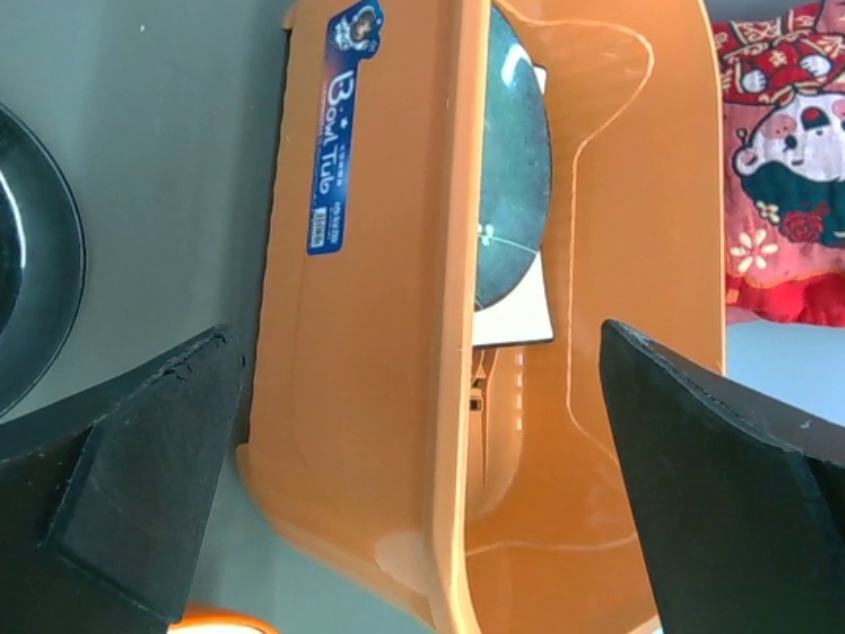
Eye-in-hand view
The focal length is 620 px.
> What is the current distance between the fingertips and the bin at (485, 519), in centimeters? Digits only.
31.7
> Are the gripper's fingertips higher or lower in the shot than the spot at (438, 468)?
higher
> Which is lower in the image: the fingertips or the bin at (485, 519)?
the bin at (485, 519)
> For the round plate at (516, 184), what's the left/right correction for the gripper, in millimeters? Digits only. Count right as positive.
69
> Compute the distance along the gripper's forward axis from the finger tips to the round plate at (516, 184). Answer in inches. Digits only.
9.4
